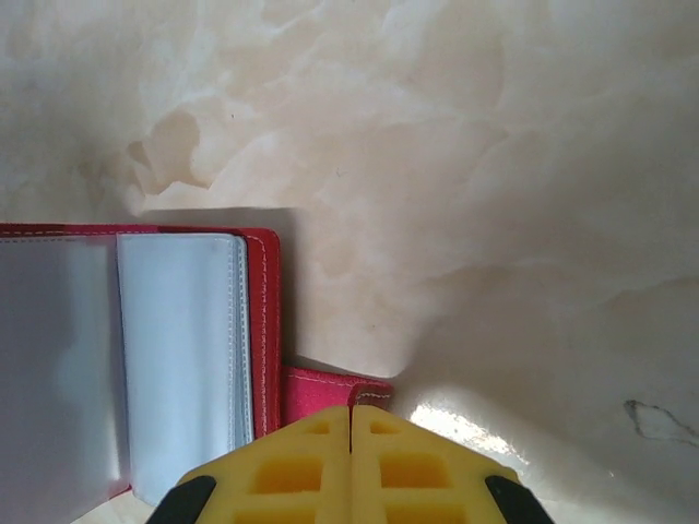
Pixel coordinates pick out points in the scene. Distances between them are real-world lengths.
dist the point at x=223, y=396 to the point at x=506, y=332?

Approx. 0.082 metres.

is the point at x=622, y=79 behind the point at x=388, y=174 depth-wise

No.

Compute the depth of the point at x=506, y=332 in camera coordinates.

Approx. 0.099 metres.

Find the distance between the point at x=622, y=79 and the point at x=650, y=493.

Approx. 0.084 metres.

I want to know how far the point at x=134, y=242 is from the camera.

Approx. 0.144 metres.

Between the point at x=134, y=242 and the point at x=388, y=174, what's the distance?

Approx. 0.090 metres.

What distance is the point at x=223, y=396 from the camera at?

Approx. 0.126 metres.

